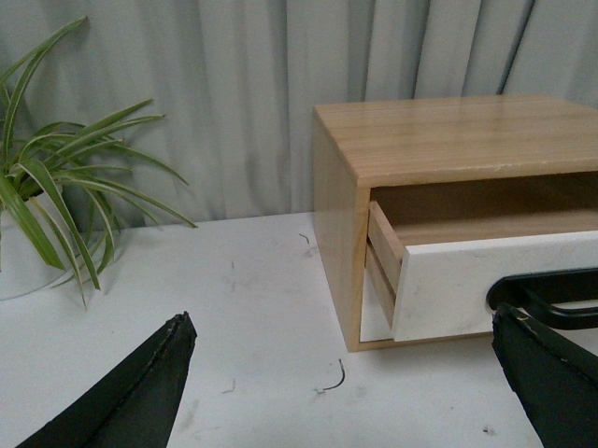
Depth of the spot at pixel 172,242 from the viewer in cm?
61.7 cm

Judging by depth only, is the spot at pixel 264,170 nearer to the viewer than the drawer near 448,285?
nope

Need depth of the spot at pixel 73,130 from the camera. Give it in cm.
54.7 cm

